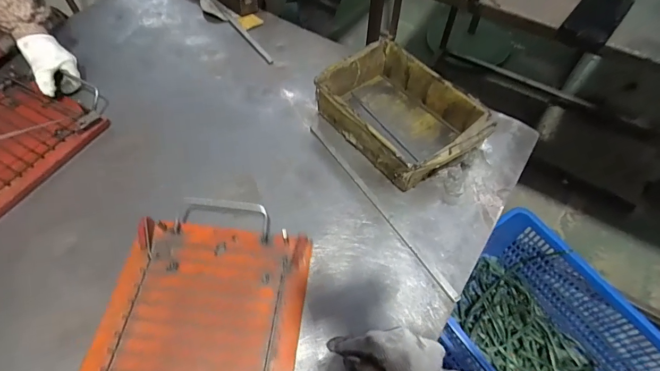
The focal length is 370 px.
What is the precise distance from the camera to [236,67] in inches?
28.56

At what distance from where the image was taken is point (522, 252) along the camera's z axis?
42.86 inches

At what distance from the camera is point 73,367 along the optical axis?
0.440 meters

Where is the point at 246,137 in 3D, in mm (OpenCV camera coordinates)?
(-148, -85, 648)

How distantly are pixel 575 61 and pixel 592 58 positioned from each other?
0.388ft

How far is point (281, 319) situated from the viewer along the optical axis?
1.533ft

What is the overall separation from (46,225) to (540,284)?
1204 millimetres

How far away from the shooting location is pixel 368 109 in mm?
658

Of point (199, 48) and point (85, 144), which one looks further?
point (199, 48)

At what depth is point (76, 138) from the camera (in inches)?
23.76

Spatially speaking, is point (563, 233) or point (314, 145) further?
point (563, 233)

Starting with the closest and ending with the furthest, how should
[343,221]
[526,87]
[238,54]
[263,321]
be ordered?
[263,321]
[343,221]
[238,54]
[526,87]

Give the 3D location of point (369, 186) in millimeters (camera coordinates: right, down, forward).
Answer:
(62, 1, 577)

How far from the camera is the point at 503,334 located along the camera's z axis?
3.455 feet

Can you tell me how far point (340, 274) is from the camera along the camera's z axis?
0.512m

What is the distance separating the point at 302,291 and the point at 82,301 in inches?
11.45

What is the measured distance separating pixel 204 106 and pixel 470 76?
138.9 centimetres

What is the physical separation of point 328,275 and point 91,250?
342 mm

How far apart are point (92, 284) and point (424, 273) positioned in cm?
45.6

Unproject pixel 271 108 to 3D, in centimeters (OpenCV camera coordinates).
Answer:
(-10.7, -14.2, 67.5)

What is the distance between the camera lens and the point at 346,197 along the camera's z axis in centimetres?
57.6

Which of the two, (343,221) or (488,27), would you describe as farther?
(488,27)

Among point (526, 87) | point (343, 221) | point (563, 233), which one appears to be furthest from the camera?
point (526, 87)
